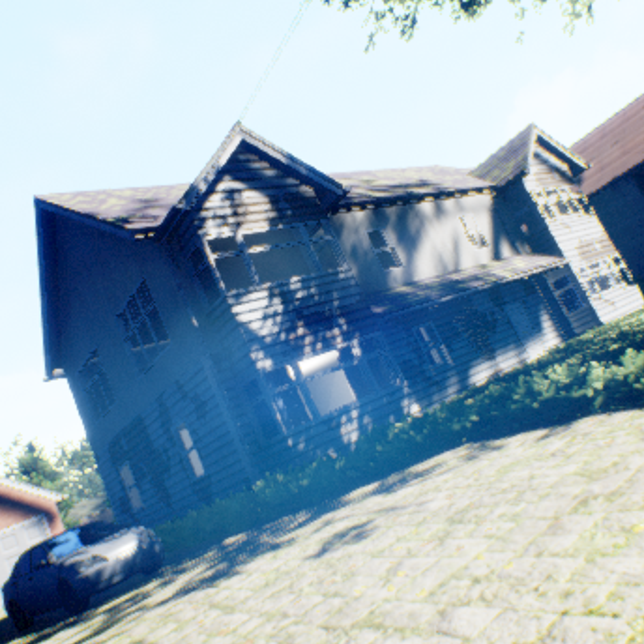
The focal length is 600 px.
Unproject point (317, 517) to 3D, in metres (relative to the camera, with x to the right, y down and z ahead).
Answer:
(-0.09, 3.07, 9.49)

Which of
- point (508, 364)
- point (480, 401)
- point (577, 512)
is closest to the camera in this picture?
point (577, 512)

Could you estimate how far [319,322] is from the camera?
15.2 metres

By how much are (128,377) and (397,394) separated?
812 cm

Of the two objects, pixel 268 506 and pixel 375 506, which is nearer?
pixel 375 506

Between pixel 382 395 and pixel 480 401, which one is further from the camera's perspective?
pixel 382 395

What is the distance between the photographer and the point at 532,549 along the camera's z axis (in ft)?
15.8

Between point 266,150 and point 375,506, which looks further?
point 266,150

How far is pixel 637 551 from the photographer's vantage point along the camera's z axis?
4.13 metres

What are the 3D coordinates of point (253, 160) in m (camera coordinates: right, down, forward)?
(-1.88, -4.42, 16.21)

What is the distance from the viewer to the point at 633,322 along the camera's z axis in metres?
19.6

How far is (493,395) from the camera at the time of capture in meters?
10.6

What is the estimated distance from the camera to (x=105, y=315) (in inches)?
717

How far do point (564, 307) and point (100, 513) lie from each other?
222ft

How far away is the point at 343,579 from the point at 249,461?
26.8 ft

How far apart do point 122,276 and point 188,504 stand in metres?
6.62

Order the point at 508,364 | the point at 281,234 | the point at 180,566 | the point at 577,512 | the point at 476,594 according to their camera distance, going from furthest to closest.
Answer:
the point at 281,234
the point at 508,364
the point at 180,566
the point at 577,512
the point at 476,594

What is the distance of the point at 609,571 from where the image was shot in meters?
3.99

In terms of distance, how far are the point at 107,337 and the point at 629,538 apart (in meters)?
16.7

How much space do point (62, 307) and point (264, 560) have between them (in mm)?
16215

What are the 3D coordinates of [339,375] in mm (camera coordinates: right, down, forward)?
(741, 2301, 26139)

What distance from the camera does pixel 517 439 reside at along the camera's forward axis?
366 inches

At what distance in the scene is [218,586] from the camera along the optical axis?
7276mm
